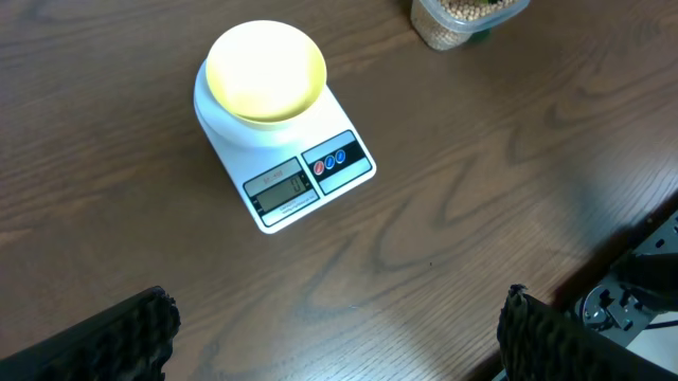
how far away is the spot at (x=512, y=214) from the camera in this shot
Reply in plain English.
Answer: The camera sees the spot at (x=512, y=214) at a depth of 43.1 cm.
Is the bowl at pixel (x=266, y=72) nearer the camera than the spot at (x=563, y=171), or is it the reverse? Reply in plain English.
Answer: Checking the bowl at pixel (x=266, y=72) against the spot at (x=563, y=171), the one with less depth is the bowl at pixel (x=266, y=72).
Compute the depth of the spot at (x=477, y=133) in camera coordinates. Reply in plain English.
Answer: The spot at (x=477, y=133) sits 45.6 cm from the camera.
